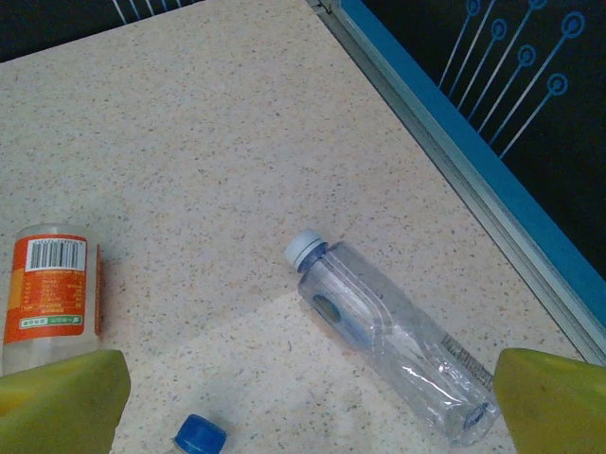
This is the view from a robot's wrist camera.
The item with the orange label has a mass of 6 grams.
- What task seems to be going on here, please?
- Picking up items with a gripper
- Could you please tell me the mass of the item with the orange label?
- The item with the orange label has a mass of 6 grams.
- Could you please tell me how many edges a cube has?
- A cube has twelve edges.
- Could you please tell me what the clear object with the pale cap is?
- A plastic bottle
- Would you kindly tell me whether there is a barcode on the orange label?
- Yes, there is a barcode on the orange label.
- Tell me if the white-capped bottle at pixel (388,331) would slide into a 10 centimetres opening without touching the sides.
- Yes
